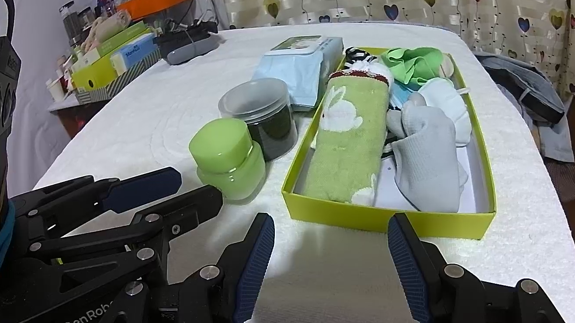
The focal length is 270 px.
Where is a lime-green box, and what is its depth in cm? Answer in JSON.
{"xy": [428, 224], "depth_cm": 16.8}
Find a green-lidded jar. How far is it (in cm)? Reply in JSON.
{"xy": [229, 161], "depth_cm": 19.2}
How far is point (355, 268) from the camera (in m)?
0.171
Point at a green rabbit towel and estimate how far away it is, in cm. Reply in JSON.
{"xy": [346, 161], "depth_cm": 18.8}
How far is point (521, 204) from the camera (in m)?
0.186
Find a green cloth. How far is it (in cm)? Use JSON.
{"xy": [413, 67], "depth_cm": 26.8}
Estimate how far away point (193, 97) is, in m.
0.392
